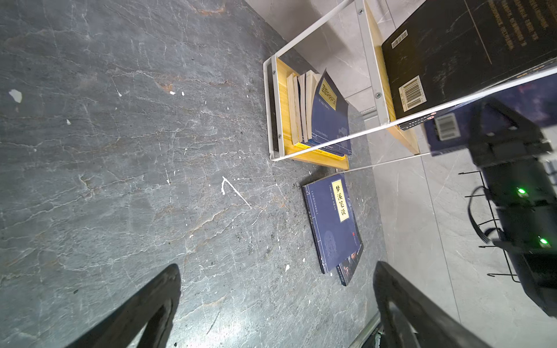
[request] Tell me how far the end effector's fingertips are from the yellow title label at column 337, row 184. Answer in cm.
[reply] about 41.8 cm
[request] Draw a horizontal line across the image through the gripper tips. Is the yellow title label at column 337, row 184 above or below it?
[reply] above
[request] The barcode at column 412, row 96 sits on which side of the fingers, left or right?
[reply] right
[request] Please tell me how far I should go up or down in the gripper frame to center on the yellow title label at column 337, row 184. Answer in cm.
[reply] 16.9 cm down
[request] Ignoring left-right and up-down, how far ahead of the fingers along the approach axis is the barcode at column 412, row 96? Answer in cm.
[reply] about 22.2 cm
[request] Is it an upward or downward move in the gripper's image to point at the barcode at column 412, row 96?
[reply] up
